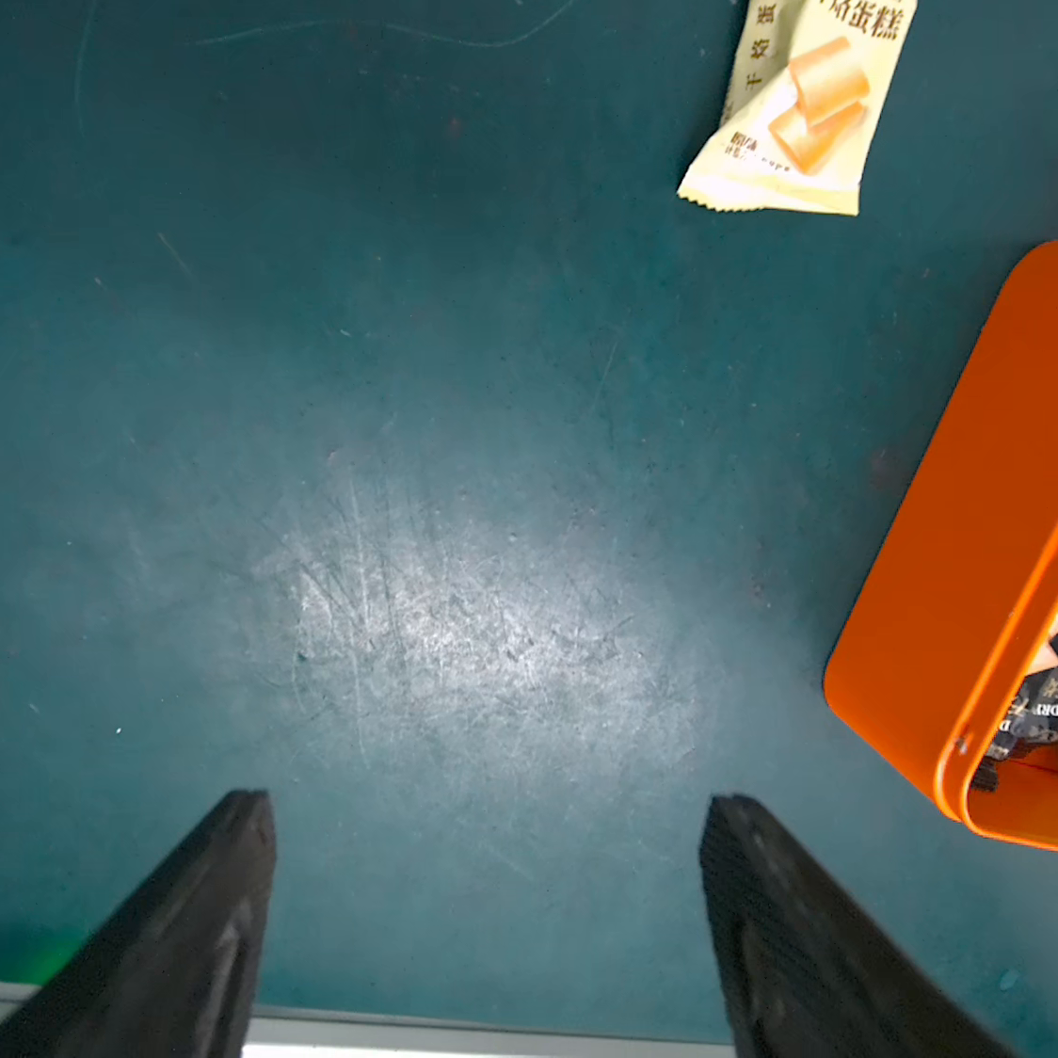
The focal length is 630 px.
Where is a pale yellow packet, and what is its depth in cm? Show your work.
Location: (830, 8)
Edge pixels: (738, 49), (886, 92)
Apparent size = √((886 - 738)² + (92 - 49)²) = 154 px
Real size ≈ 4.2 cm
Depth = focal length × real size / apparent size = 630 × 4.2 / 154 = 17.2 cm
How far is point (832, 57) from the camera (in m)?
0.169
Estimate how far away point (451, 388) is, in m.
0.190
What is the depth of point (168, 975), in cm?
6.4
